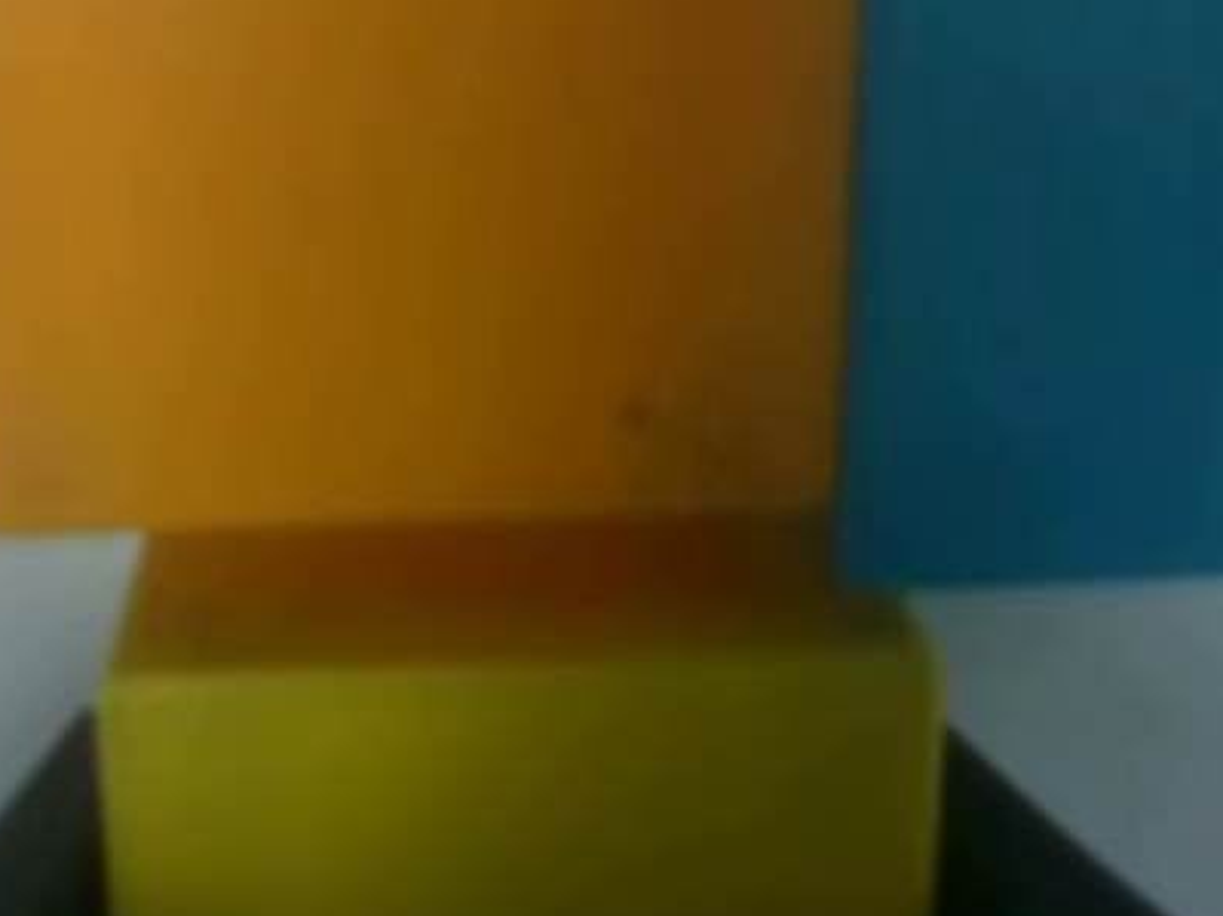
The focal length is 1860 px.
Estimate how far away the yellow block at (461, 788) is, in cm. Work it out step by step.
Actual span ≈ 4.8 cm
Edge pixels: (99, 788), (942, 788)
Span in the image = 942 - 99 = 843 px
Distance from the camera = focal length × actual span / span in the image = 1860 × 4.8 / 843 = 10.6 cm
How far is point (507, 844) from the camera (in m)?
0.106
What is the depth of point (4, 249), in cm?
9.3
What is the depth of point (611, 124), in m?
0.093
